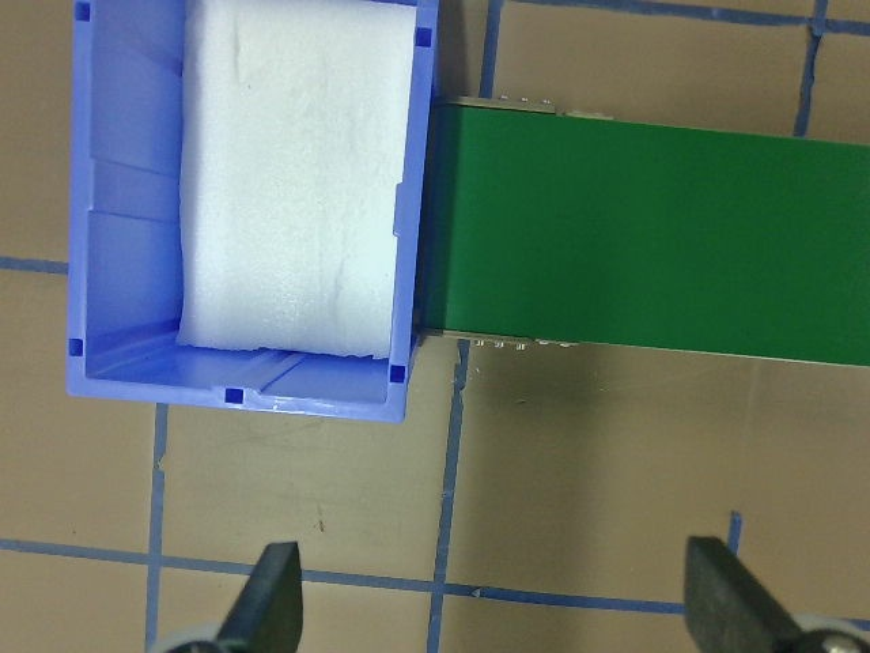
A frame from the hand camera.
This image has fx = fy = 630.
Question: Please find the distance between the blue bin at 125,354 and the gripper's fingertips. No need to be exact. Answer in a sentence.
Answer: Measured at the fingertips, my distance to the blue bin at 125,354 is 334 millimetres.

